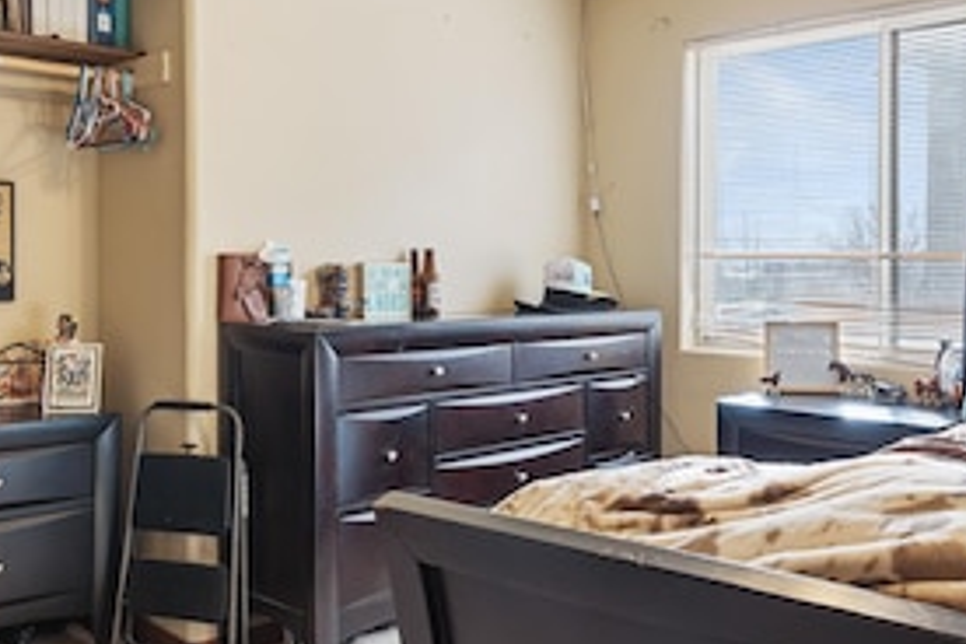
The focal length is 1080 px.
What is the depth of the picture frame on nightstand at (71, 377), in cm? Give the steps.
Edges: (71, 340), (71, 414)
Real size: about 23.0 cm
Size in pixels = 414 - 340 = 74 px
Distance from the camera = focal length * real size / size in pixels = 1080 * 23.0 / 74 = 335.7 cm
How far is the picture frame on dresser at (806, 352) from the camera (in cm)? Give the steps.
Edges: (762, 356), (840, 356)
Real size: about 27.0 cm
Size in pixels = 840 - 762 = 78 px
Distance from the camera = focal length * real size / size in pixels = 1080 * 27.0 / 78 = 373.8 cm
